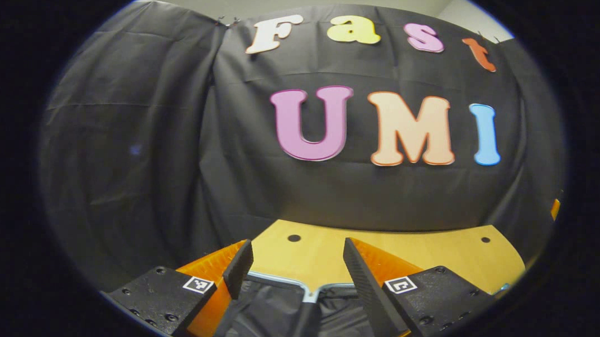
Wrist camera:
Operator: What's the as-the-crow-flies distance from the point at (408, 215) to the light wooden table @ (417, 251) (millimetres)? Digits only.
Robot: 178
Operator: Estimate the distance from the camera to the point at (189, 145). Measure in millimetres. Digits only.
Robot: 699
Operator: How far is the point at (349, 43) located from the point at (252, 145) (millimetres)? Digits only.
Robot: 635
Operator: Which is further off, the light wooden table @ (417, 251) or the point at (252, 145)?
Robot: point at (252, 145)
